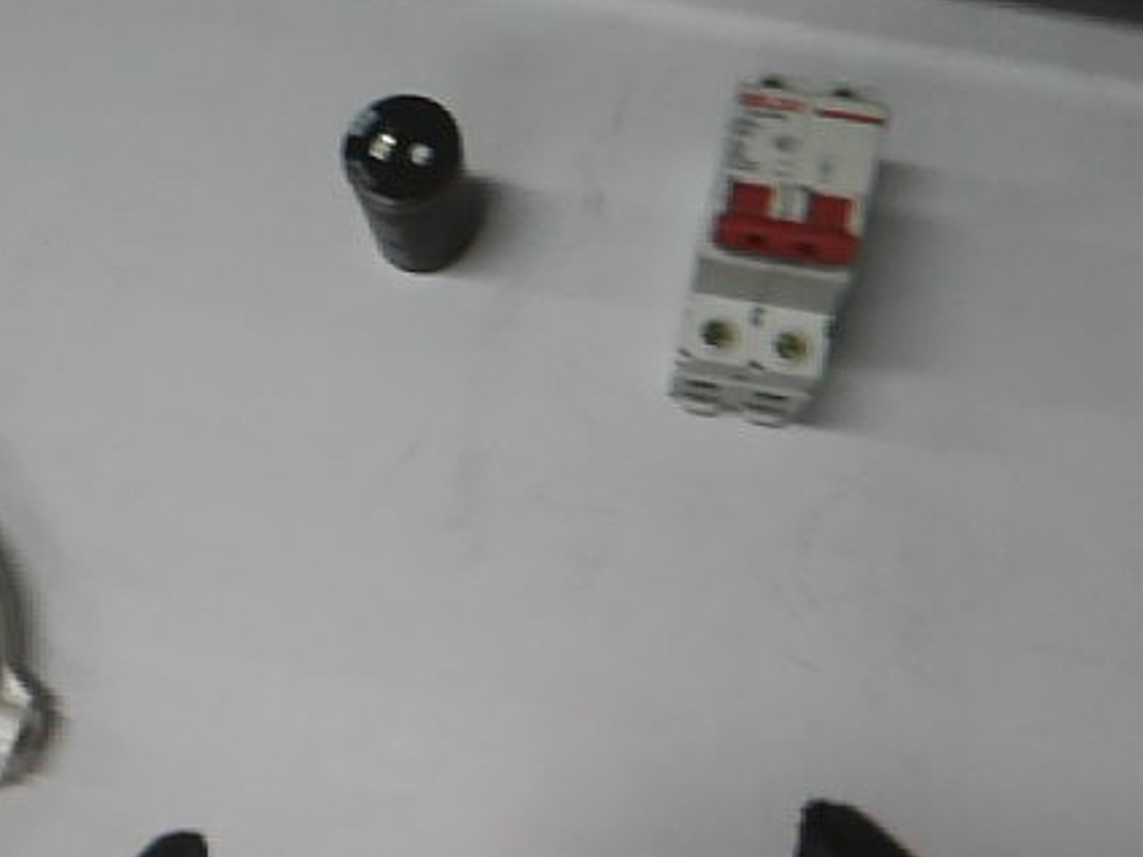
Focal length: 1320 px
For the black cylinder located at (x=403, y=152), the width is 1 inch.
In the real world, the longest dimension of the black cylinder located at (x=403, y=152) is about 2 inches.
